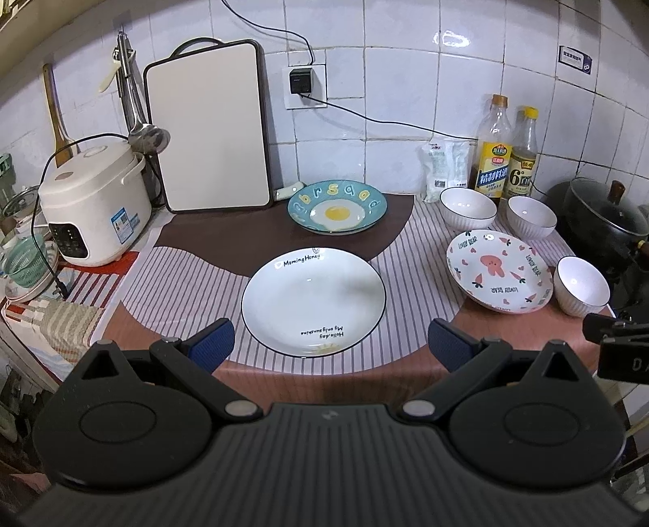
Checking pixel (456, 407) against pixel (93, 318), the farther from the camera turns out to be pixel (93, 318).
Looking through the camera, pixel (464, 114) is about 0.564 m away.
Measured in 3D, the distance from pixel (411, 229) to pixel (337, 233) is 0.151 m.
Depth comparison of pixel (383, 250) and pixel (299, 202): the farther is pixel (299, 202).
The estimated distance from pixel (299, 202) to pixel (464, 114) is 0.413 m.
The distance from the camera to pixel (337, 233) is 0.540 m.
